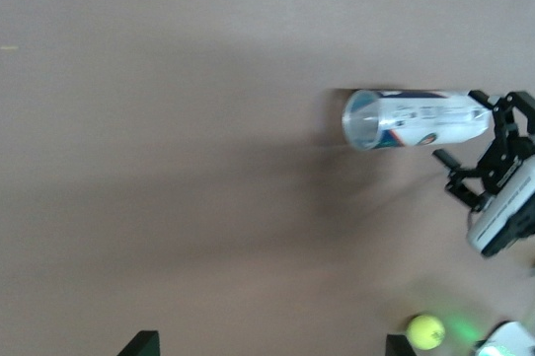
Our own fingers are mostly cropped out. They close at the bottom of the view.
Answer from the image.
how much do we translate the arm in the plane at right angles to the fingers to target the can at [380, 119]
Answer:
Right: 0.11 meters and up: 0.14 meters
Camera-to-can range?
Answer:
About 0.46 meters
